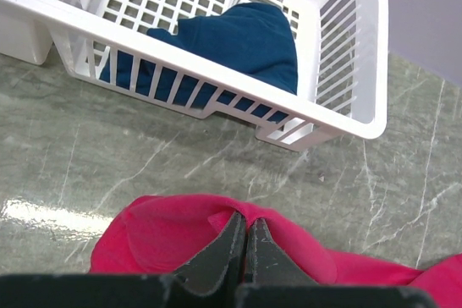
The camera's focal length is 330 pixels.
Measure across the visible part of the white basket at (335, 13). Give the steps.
Physical size ≈ 34.2 cm
Opposite edges: (63, 62), (386, 62)
Size in pixels = 386 - 63 = 323 px
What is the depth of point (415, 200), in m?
0.551
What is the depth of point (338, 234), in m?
0.469
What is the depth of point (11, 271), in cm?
30.5
